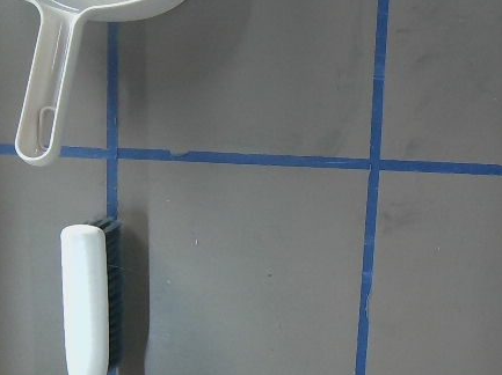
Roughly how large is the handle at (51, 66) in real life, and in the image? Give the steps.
Real size ≈ 13.7 cm
Edges: (34, 165), (62, 11)
Apparent size = √((62 − 34)² + (165 − 11)²) = 157 px
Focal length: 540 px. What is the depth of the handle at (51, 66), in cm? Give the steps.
Distance from the camera = focal length × real size ÷ apparent size = 540 × 13.7 ÷ 157 = 47.1 cm
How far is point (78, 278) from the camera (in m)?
0.461
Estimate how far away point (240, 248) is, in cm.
51.1
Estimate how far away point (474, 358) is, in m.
0.523
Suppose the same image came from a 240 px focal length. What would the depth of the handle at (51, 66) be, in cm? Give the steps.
Distance from the camera = focal length × real size ÷ apparent size = 240 × 13.7 ÷ 157 = 20.9 cm
